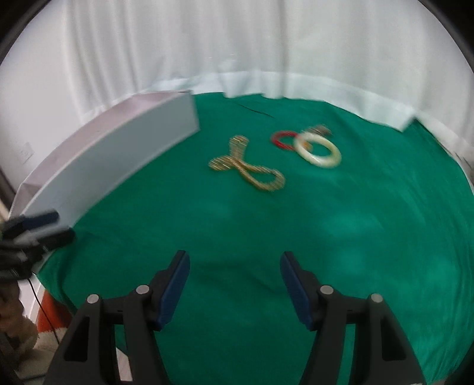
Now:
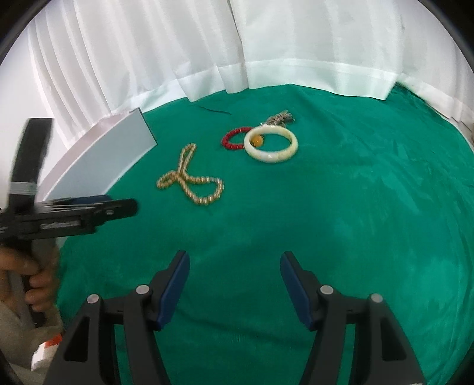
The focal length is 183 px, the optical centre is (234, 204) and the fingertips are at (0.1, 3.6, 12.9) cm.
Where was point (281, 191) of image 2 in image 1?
[332, 190]
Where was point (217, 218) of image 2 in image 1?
[280, 205]
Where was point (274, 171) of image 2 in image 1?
[324, 174]
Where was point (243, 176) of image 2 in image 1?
[298, 173]
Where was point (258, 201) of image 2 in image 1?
[315, 195]
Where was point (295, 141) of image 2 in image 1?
[338, 153]
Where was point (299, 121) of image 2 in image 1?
[336, 136]
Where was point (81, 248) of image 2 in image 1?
[111, 218]
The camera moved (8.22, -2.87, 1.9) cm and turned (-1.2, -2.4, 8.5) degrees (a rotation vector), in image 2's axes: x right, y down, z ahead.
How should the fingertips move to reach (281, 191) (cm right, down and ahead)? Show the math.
In image 1: (332, 190)
Lens distortion: too large to triangulate
Depth ≈ 19.1 cm
Right of the camera = (x - centre x) * depth / focal length = (281 - 234) * 19.1 / 183 = 4.9 cm
Down from the camera = (y - centre y) * depth / focal length = (191 - 204) * 19.1 / 183 = -1.4 cm
From the fingertips = (right, down, depth) - fingertips = (4.9, -1.4, 19.1) - (0.1, 3.6, 12.9) = (4.8, -5.0, 6.2) cm
Is that point where the fingertips would close? no
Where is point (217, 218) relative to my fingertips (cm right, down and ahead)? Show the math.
In image 1: (280, 205)
Lens distortion: small
With the camera's turn undone = (280, 205) rotated by (1.2, 2.4, -8.5) degrees = (288, 194)
Shift in x = 288 - 217 = 71 px
Pixels from centre = 288 - 234 = 54 px
Depth = (focal length * move right - pixels from centre * move ahead) / shift = (183 * 8.22 - 54 * 1.9) / 71 = (1504.26 - 102.6) / 71 = 1401.66 / 71 = 19.7 cm
Right of the camera = (x - centre x) * depth / focal length = (217 - 234) * 19.7 / 183 = -1.8 cm
Down from the camera = (y - centre y) * depth / focal length = (218 - 204) * 19.7 / 183 = 1.5 cm
From the fingertips = (right, down, depth) - fingertips = (-1.8, 1.5, 19.7) - (0.1, 3.6, 12.9) = (-1.9, -2.1, 6.8) cm
Is that point where the fingertips would close? no
